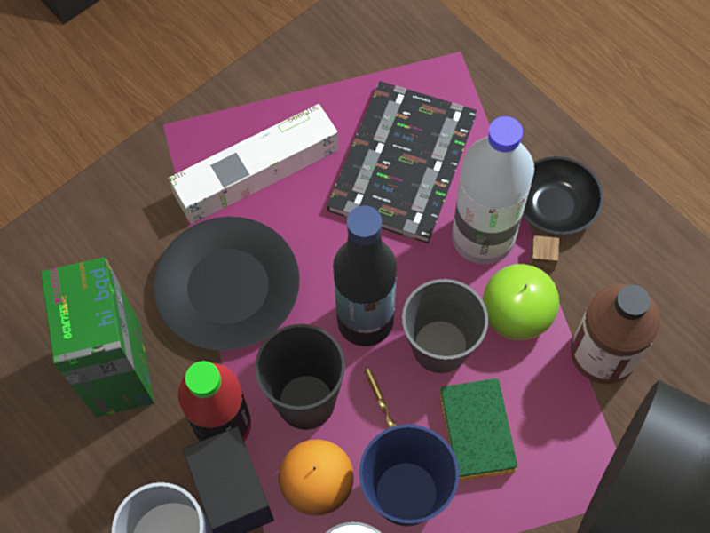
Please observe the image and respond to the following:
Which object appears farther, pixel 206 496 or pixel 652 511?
pixel 206 496

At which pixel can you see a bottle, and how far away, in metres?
[492,194], 1.044 metres

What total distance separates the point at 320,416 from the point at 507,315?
210 mm

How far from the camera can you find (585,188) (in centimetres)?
120.7

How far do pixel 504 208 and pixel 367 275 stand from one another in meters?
0.161

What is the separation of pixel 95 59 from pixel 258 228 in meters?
1.324

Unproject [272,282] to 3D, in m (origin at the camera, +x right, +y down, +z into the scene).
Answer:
(-0.087, 0.017, 1.171)

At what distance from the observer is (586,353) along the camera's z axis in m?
1.088

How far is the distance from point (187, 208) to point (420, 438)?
1.165 feet

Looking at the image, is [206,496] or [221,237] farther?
[221,237]

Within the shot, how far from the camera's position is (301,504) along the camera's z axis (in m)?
1.030

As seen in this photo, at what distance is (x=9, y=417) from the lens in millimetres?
1120

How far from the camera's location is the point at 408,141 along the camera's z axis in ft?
4.043

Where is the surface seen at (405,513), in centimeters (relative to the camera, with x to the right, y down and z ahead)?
(4.9, 24.1, 107.1)

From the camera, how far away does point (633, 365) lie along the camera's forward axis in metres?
1.088

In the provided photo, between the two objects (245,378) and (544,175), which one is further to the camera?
(544,175)

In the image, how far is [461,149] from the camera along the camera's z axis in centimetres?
122.7

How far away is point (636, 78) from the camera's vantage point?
2.328 m
